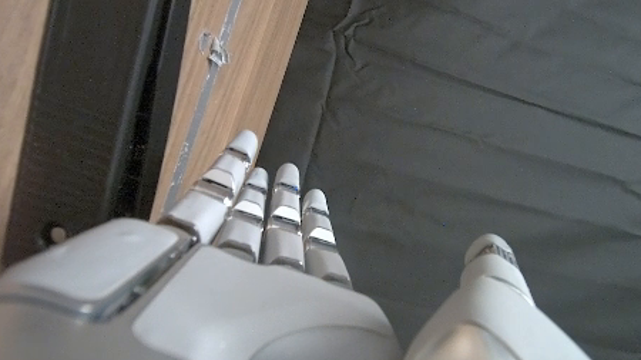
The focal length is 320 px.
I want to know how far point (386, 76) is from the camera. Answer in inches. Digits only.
22.2

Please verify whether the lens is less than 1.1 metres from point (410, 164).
yep

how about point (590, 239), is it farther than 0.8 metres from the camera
nope

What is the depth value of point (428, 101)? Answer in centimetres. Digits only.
56.4

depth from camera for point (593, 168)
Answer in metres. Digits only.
0.569

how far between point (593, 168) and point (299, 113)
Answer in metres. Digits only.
0.544

